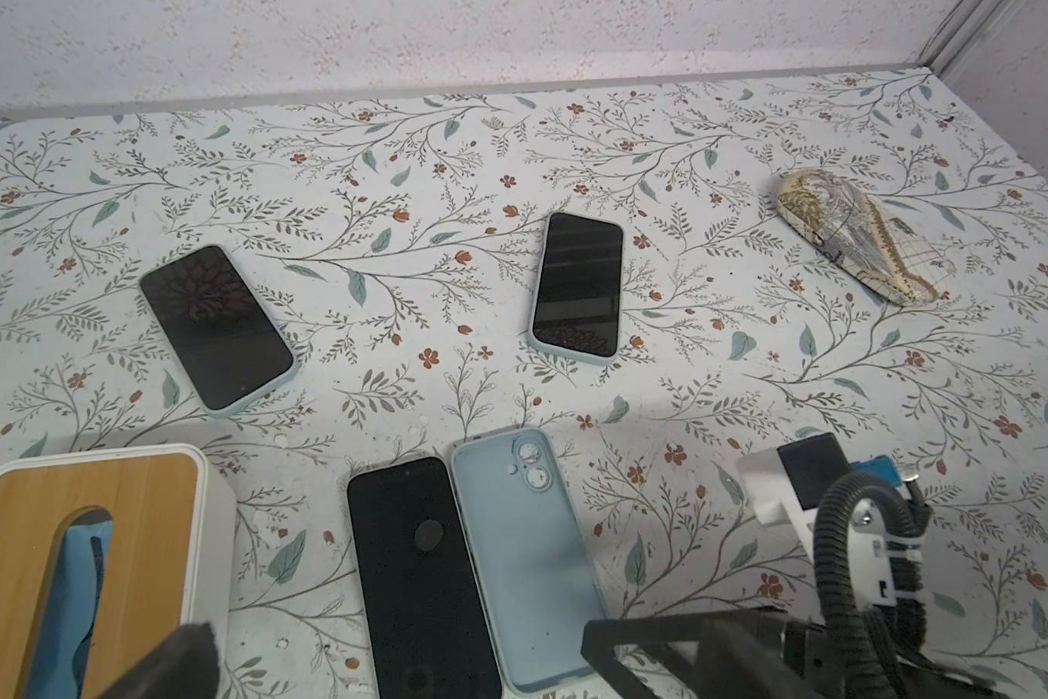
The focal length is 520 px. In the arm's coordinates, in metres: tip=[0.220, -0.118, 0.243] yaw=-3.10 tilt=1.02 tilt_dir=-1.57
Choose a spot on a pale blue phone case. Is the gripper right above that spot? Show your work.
Pale blue phone case: at (524, 555)
Where the gripper would land: (437, 681)
Error right in the image ≈ 0.055 m
Error up in the image ≈ 0.066 m
Image right, in the arm's axes = (cos(yaw), sin(yaw)) = (cos(-3.10), sin(-3.10)) = (-0.999, -0.042)
Image up, in the arm's axes = (-sin(yaw), cos(yaw)) = (0.042, -0.999)
Move = error right × image right + error up × image up = 0.055 × (-0.999, -0.042) + 0.066 × (0.042, -0.999) = (-0.052, -0.068) m
Target = tip + move = (0.220, -0.118) + (-0.052, -0.068) = (0.168, -0.186) m
Distance to move = √((-0.052)² + (-0.068)²) = 0.086 m
Lined up (within 0.02 m)? 0.086 ≥ 0.02, so no
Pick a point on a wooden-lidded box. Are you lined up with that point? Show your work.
Wooden-lidded box: at (97, 538)
Where the gripper would land: (437, 681)
Error right in the image ≈ -0.184 m
Error up in the image ≈ 0.062 m
Image right, in the arm's axes = (cos(yaw), sin(yaw)) = (cos(-3.10), sin(-3.10)) = (-0.999, -0.042)
Image up, in the arm's axes = (-sin(yaw), cos(yaw)) = (0.042, -0.999)
Move = error right × image right + error up × image up = -0.184 × (-0.999, -0.042) + 0.062 × (0.042, -0.999) = (0.186, -0.054) m
Target = tip + move = (0.220, -0.118) + (0.186, -0.054) = (0.406, -0.172) m
Distance to move = √(0.186² + (-0.054)²) = 0.194 m
Lined up (within 0.02 m)? 0.194 ≥ 0.02, so no
